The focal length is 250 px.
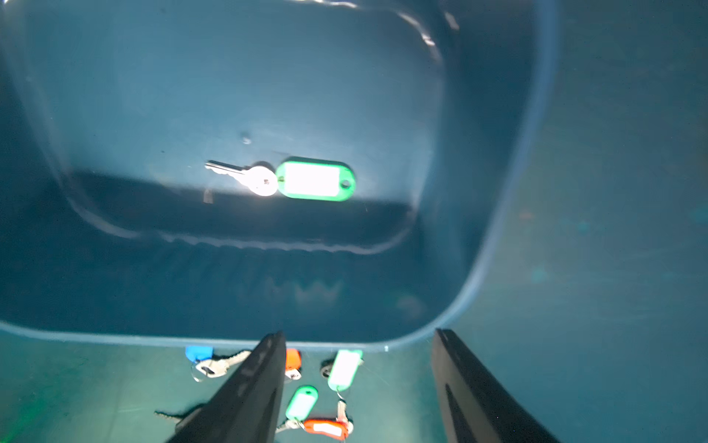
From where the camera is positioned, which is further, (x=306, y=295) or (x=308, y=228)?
(x=308, y=228)

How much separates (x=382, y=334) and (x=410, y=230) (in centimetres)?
6.5

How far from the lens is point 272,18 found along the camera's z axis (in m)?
0.124

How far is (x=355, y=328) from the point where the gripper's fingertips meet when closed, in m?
0.038

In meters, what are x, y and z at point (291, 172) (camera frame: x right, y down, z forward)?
(-0.038, -0.023, 0.152)

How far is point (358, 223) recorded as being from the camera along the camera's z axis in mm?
171

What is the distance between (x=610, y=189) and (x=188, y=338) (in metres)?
0.270

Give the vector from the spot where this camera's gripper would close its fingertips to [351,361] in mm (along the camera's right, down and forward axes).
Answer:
(-6, 74, 129)

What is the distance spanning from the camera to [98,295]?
5.05 inches

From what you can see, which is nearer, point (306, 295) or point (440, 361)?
point (440, 361)

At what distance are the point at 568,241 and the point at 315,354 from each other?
0.729 ft

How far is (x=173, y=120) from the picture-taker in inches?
5.55

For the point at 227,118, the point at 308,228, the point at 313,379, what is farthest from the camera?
the point at 313,379

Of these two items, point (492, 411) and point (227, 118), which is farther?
point (227, 118)

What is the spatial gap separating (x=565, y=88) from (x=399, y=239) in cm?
12.7

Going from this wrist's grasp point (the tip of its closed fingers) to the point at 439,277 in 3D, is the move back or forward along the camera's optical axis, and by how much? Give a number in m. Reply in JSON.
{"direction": "forward", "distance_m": 0.036}

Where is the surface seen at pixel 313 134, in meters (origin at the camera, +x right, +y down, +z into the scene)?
(-0.023, -0.044, 0.147)

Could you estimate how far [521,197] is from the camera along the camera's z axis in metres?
0.169

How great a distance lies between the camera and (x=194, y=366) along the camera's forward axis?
22.6 centimetres

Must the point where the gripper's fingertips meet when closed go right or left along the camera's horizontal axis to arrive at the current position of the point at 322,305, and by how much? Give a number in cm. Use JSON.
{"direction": "left", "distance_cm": 2.3}

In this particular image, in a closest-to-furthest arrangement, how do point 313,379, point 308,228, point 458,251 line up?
point 458,251, point 308,228, point 313,379

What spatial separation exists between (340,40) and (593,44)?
13.8 cm

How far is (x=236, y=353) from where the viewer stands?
219 mm

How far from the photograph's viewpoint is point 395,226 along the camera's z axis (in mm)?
172

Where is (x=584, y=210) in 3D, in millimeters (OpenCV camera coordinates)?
(164, -2, 175)

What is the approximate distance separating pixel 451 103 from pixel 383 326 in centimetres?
11.7

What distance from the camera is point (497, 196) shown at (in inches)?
3.90
